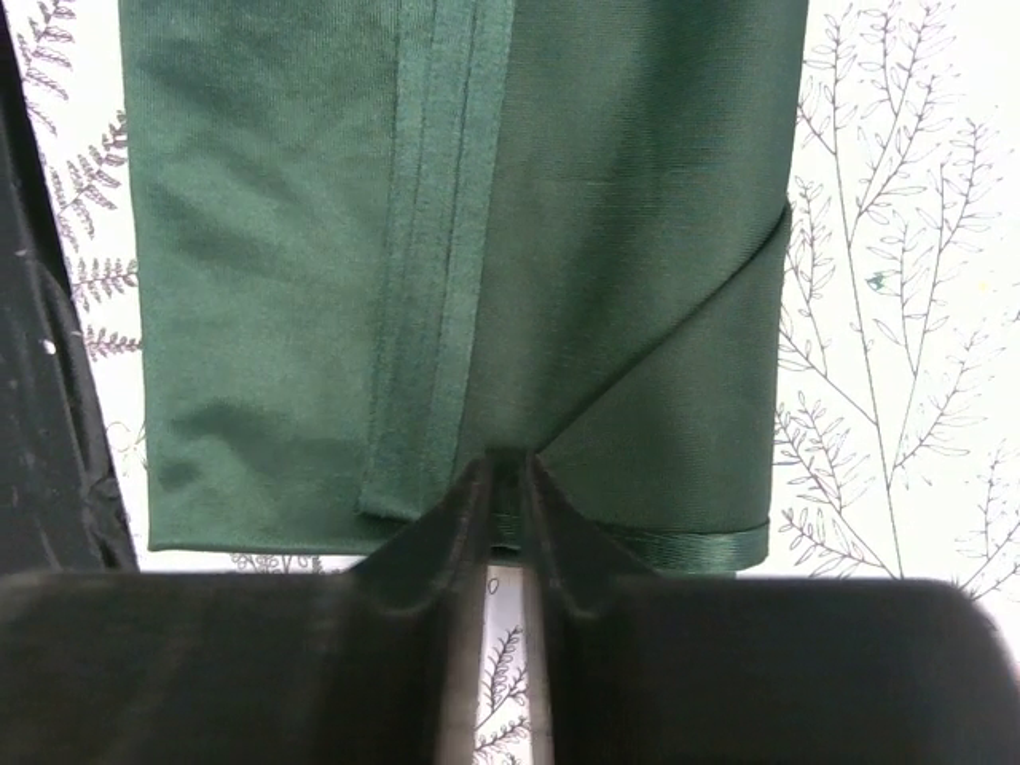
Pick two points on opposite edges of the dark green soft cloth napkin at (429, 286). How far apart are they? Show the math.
True size ≈ 15.8 cm
Edges: (141, 286), (780, 286)
Size in the image = 780 − 141 = 639 px
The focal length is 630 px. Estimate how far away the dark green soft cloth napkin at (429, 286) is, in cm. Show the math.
Distance from the camera = focal length × true size / size in the image = 630 × 15.8 / 639 = 15.6 cm
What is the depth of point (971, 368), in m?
0.140
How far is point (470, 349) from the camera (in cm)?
15.0
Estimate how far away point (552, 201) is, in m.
0.142
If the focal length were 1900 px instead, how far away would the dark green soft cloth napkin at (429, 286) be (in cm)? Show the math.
Distance from the camera = focal length × true size / size in the image = 1900 × 15.8 / 639 = 47.0 cm
